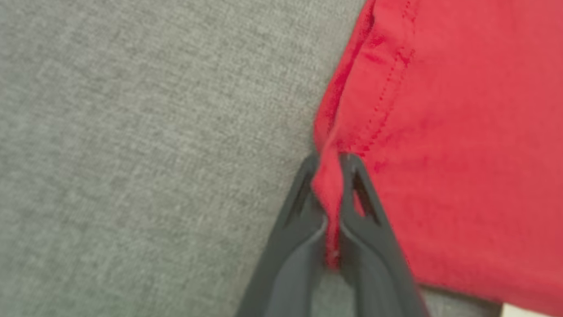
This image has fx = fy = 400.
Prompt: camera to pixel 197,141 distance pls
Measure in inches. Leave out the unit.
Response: 4.0

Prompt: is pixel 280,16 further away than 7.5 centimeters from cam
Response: yes

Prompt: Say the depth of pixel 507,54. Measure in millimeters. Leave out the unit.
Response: 151

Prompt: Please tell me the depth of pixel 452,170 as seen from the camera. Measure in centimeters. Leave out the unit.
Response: 11.9

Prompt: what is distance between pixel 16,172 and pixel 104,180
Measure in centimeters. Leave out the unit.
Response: 1.8

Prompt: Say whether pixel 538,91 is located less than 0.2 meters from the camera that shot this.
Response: yes

